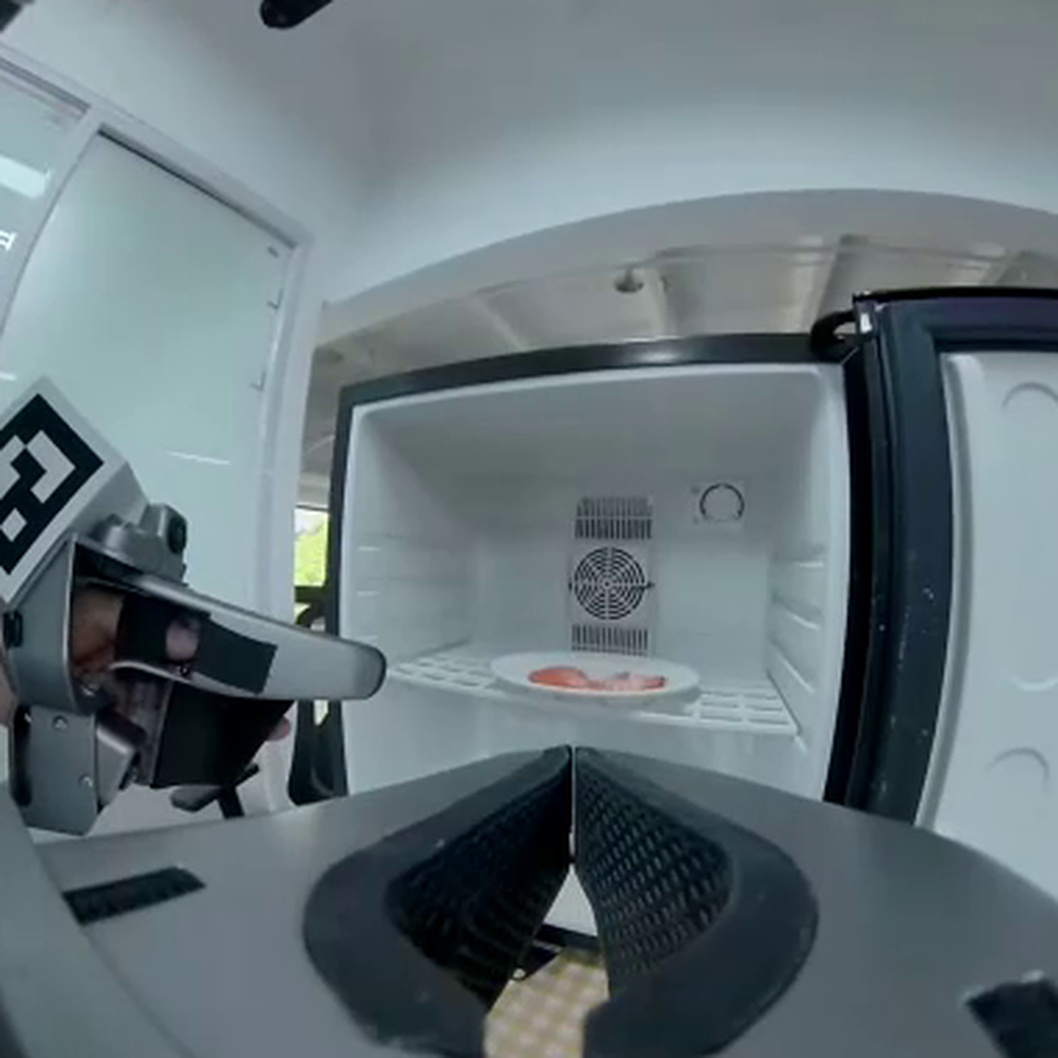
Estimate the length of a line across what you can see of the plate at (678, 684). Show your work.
Real size ≈ 17.1 cm
Edges: (492, 669), (697, 685)
Apparent size = √((697 − 492)² + (685 − 669)²) = 206 px
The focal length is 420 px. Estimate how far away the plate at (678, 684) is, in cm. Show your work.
Distance from the camera = focal length × real size / apparent size = 420 × 17.1 / 206 = 34.9 cm
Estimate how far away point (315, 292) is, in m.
1.338
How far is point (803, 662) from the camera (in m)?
0.265
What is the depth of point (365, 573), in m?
0.347
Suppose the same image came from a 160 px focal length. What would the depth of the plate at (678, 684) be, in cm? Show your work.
Distance from the camera = focal length × real size / apparent size = 160 × 17.1 / 206 = 13.3 cm
